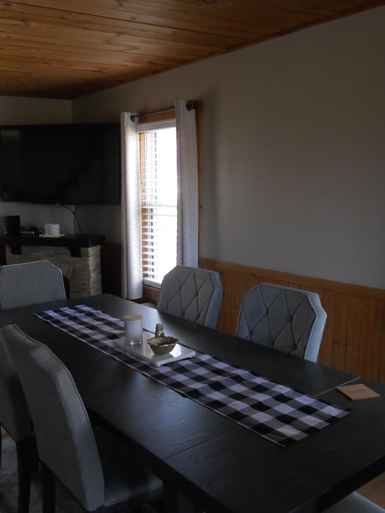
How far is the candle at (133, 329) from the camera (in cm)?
236.1
